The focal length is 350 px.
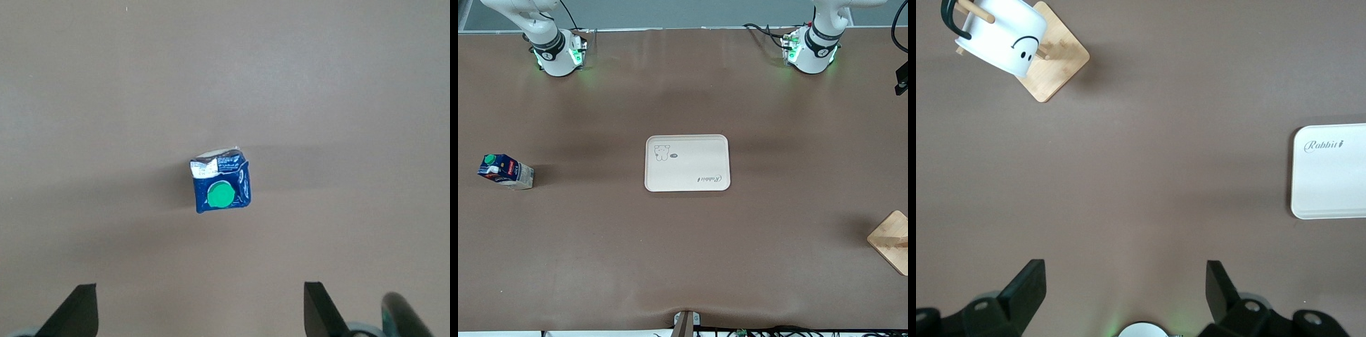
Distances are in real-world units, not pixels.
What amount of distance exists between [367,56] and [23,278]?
743mm

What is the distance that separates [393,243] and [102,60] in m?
0.617

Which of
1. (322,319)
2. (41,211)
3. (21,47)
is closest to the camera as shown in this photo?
(322,319)

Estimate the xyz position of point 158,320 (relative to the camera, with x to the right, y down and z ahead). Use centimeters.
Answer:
(-12.6, 29.0, 66.8)

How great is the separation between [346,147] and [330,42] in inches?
7.27

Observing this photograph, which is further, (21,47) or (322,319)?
(21,47)

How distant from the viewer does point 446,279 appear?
659 mm

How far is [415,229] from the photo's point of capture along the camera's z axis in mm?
645

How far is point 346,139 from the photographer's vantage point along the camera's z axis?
620 mm

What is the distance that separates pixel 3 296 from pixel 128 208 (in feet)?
0.976

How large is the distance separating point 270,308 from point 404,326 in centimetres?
44.6

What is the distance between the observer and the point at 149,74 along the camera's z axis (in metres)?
0.603

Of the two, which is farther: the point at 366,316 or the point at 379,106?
the point at 366,316

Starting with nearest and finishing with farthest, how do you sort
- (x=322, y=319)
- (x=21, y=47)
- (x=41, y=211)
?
1. (x=322, y=319)
2. (x=21, y=47)
3. (x=41, y=211)

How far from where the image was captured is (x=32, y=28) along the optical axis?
23.25 inches

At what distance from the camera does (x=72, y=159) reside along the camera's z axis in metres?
0.623

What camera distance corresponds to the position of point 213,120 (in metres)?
0.615

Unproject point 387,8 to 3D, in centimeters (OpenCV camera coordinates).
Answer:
(27.7, -27.3, 58.8)

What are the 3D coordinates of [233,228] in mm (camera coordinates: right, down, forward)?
(16, 109, 643)

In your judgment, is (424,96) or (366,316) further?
(366,316)

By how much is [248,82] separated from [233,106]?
0.156 feet

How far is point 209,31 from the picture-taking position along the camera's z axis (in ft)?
1.946

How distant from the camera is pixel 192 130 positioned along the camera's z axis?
24.28 inches
